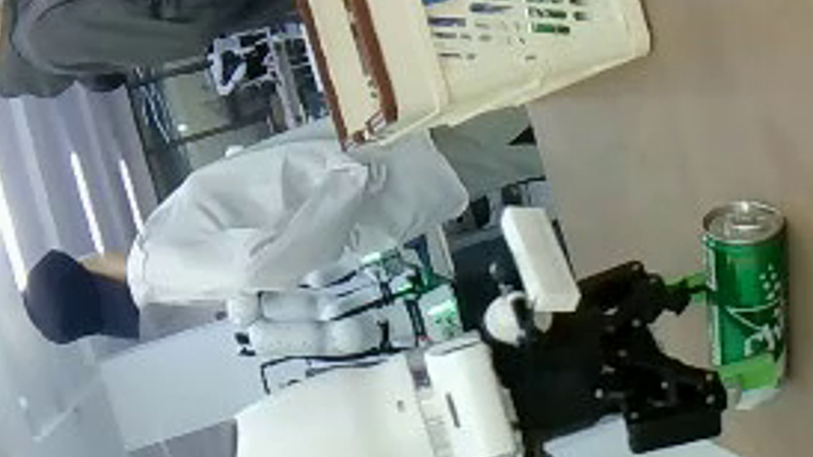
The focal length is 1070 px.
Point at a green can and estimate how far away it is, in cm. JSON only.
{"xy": [746, 235], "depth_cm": 64.7}
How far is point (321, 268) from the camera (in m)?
2.00
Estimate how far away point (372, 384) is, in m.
0.64
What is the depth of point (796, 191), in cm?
63.2
